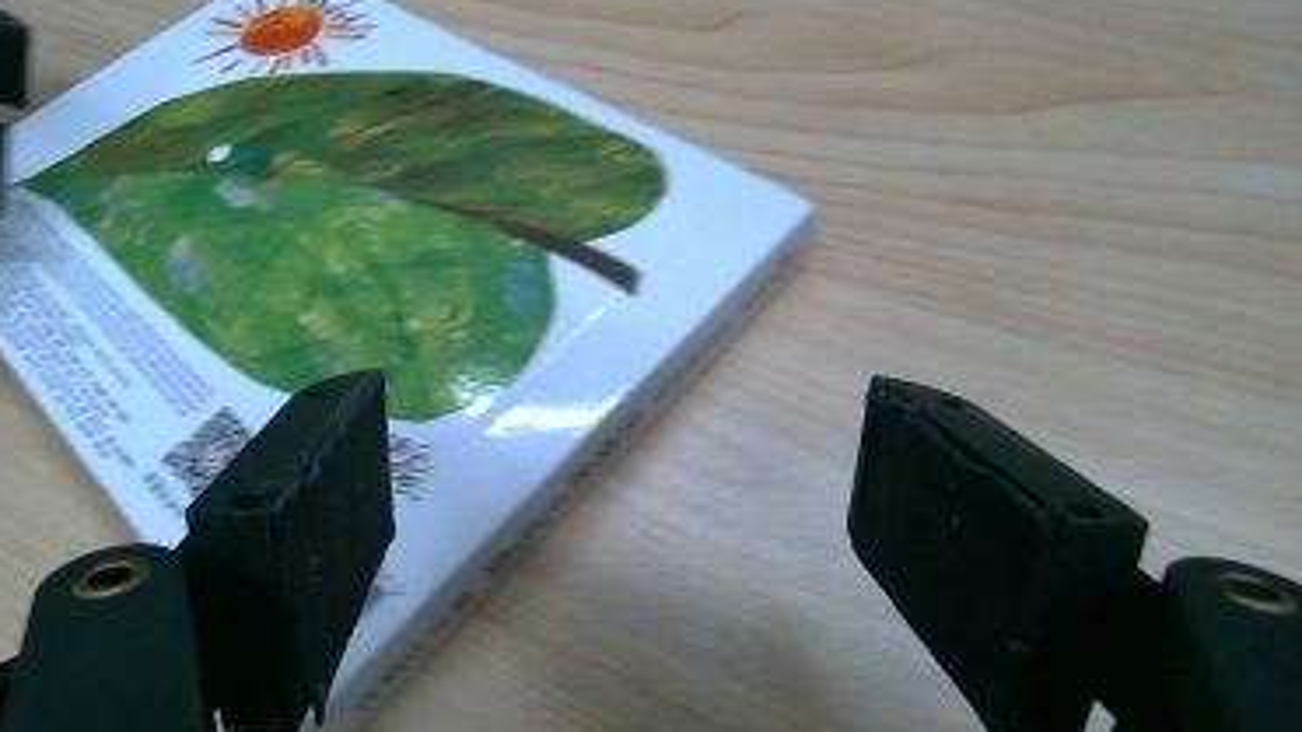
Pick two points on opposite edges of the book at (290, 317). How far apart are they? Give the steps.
Physical size ≈ 13.0 cm
Opposite edges: (112, 496), (533, 75)
Size in pixels = √((533 − 112)² + (496 − 75)²) = 595 px
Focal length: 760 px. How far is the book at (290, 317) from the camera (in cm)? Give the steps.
Distance = focal length × physical size / size in pixels = 760 × 13.0 / 595 = 16.6 cm
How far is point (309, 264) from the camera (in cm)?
16.0
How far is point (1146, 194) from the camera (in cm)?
16.0
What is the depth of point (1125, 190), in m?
0.161
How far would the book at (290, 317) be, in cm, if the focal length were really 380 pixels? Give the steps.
Distance = focal length × physical size / size in pixels = 380 × 13.0 / 595 = 8.3 cm
